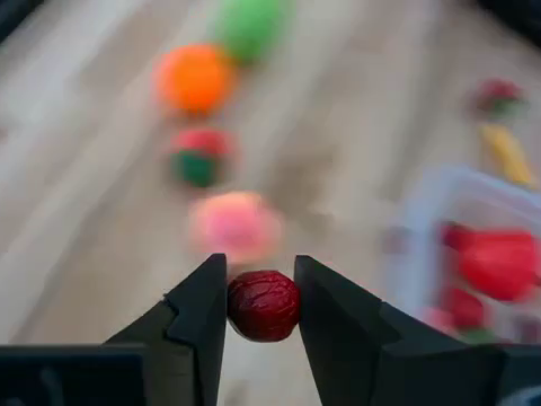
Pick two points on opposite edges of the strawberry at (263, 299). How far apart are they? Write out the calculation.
Real size ≈ 1.8 cm
Endpoints: (263, 271), (263, 341)
Size in the image = 341 - 271 = 70 px
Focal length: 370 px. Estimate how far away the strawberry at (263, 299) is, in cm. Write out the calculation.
Depth = focal length × real size / size in the image = 370 × 1.8 / 70 = 9.5 cm
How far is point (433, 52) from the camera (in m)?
0.374
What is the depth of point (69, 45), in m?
0.282
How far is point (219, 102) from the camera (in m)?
0.278
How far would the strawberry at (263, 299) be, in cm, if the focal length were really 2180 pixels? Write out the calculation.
Depth = focal length × real size / size in the image = 2180 × 1.8 / 70 = 56.1 cm
